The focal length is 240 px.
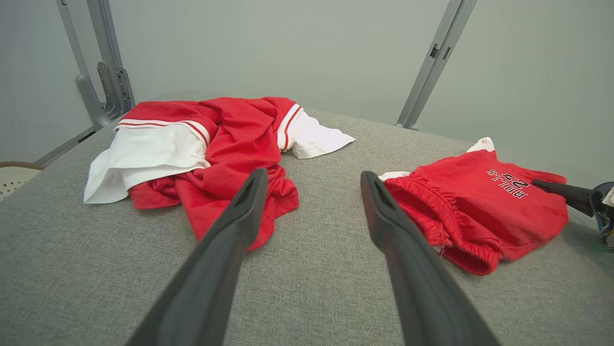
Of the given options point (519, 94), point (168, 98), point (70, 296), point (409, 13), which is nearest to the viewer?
point (70, 296)

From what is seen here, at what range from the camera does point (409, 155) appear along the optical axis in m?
0.361

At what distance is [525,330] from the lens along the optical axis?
0.612 ft

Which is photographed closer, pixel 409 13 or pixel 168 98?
pixel 168 98

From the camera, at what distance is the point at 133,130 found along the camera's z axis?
258mm

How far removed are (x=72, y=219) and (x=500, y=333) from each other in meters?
0.381

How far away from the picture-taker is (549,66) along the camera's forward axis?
62.6 cm

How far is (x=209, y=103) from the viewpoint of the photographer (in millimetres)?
291

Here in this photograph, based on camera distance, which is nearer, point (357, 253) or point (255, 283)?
point (255, 283)

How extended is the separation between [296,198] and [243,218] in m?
0.165

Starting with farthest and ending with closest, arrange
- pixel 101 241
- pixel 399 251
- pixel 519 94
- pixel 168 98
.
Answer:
1. pixel 519 94
2. pixel 168 98
3. pixel 101 241
4. pixel 399 251

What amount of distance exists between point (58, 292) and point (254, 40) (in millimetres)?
675

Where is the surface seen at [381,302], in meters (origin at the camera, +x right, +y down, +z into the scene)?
(0.061, 0.111, 0.188)

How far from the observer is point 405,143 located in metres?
0.395

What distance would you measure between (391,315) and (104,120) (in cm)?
91.1

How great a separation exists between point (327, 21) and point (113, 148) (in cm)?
59.0

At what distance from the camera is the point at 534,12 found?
0.560m

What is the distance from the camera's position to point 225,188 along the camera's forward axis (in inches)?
7.59

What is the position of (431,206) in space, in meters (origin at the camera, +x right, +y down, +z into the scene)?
(0.124, 0.040, 0.230)

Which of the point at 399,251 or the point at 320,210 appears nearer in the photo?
the point at 399,251

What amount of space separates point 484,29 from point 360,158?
59.9 centimetres

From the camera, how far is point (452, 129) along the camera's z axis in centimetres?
77.4

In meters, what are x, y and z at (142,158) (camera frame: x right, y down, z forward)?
(-0.150, -0.007, 0.209)
